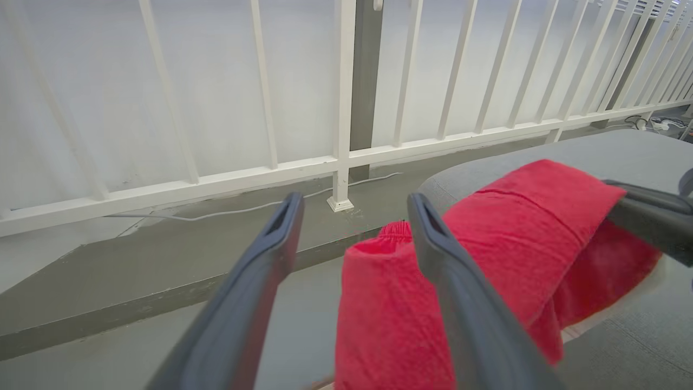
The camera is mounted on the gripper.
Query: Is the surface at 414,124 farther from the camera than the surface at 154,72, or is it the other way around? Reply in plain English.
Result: The surface at 414,124.
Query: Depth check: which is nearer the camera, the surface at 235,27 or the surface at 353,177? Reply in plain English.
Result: The surface at 235,27, it seems.
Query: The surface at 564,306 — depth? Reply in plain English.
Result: Roughly 15.6 cm from the viewpoint.
